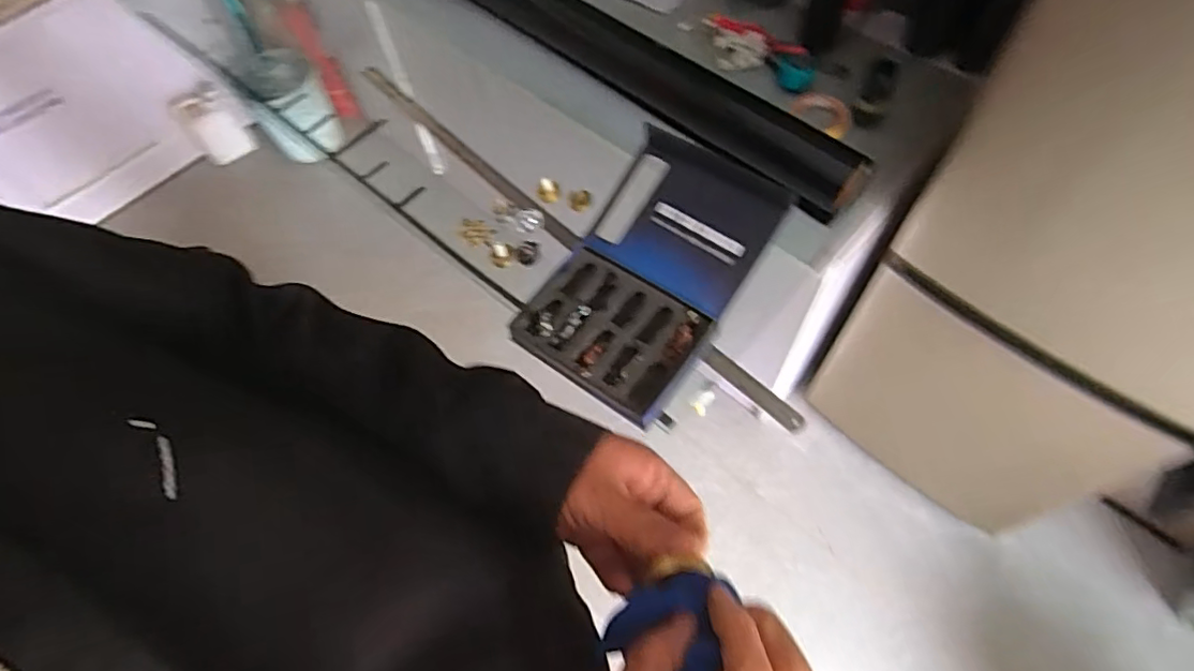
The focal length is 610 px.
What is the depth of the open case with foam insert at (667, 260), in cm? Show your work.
Edges: (730, 163), (576, 384)
True size ≈ 38.4 cm
Apparent size = √((730 − 576)² + (384 − 163)²) = 269 px
Distance = focal length × true size / apparent size = 610 × 38.4 / 269 = 87.1 cm
